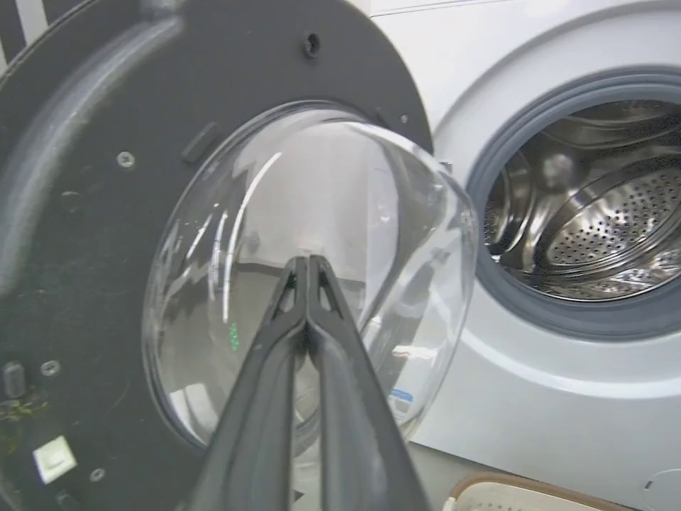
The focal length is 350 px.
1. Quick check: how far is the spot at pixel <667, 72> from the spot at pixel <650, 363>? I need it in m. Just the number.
0.361
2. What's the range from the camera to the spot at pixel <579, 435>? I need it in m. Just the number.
0.538
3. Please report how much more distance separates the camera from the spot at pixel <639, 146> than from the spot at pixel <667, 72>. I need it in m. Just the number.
0.287
